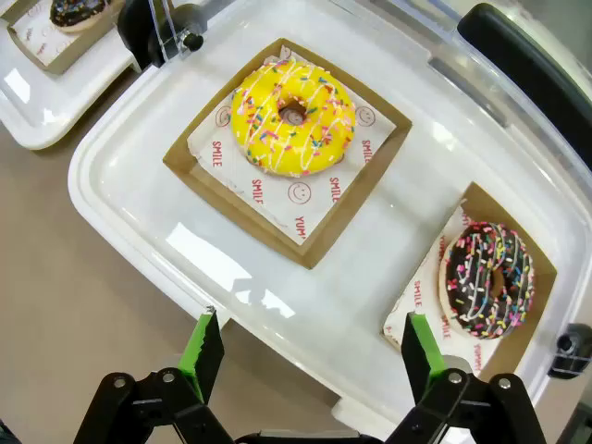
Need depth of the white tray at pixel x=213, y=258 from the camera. 0.239 meters
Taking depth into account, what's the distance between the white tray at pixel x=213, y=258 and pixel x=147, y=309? 0.068 meters
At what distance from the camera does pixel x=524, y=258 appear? 0.234 meters
